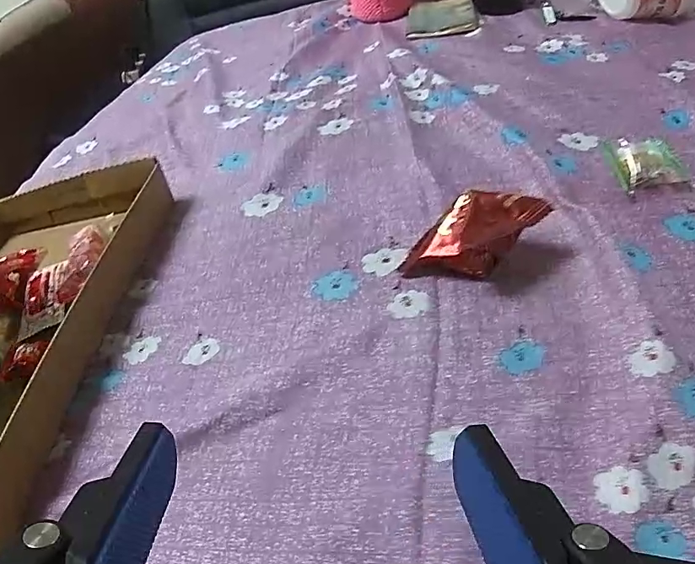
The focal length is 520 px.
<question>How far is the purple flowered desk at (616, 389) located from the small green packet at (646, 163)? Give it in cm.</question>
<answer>15.0 cm</answer>
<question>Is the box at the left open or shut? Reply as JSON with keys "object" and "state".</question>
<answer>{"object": "box", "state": "open"}</answer>
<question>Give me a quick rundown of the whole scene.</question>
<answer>A gripper's two fingers reach in over a surface covered by a purple cloth with white and blue flowers. A shiny red wrapped item sits near the middle, a small green packet is to the right, and an open cardboard box with wrapped items is on the left. A few other things, including something pink, are at the far edge.</answer>
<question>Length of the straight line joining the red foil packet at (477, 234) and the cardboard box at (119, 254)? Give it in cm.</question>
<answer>20.7 cm</answer>
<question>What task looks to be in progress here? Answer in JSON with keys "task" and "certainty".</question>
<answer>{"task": "picking up wrapped items and putting them in the box", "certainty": "likely"}</answer>
